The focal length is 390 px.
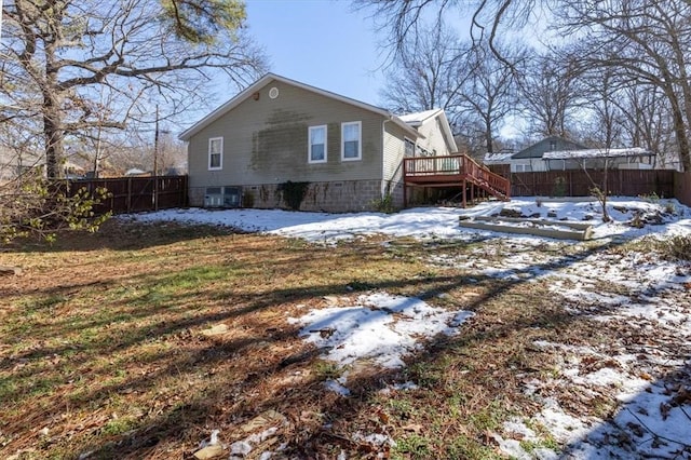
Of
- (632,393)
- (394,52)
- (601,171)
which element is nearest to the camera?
(632,393)

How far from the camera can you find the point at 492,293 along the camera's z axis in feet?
16.0

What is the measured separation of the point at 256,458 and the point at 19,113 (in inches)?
181

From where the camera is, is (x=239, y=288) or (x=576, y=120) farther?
(x=576, y=120)

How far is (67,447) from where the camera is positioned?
6.61 ft

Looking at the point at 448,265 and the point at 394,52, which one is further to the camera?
the point at 394,52

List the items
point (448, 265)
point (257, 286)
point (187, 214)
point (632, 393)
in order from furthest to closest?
point (187, 214)
point (448, 265)
point (257, 286)
point (632, 393)

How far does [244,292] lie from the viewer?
479 cm

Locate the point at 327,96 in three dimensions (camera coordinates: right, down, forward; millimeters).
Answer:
(-662, -4951, 14422)

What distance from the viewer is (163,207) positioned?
16812 mm

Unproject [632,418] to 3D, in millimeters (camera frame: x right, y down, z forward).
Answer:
(1685, 1108, 2283)

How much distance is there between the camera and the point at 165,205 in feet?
55.4

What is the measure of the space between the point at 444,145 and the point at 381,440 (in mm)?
21653

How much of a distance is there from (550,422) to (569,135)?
35308 millimetres

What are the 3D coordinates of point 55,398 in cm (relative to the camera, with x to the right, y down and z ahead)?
(-185, 108, 247)

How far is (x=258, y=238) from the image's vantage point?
9906 millimetres

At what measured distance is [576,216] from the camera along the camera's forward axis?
12.1 meters

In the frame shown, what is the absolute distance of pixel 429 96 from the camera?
3189 centimetres

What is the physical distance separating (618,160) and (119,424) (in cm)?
3312

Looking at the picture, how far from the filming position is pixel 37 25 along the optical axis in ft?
21.3

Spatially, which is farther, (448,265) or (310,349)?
(448,265)

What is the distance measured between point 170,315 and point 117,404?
162 centimetres

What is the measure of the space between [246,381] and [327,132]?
12879 millimetres
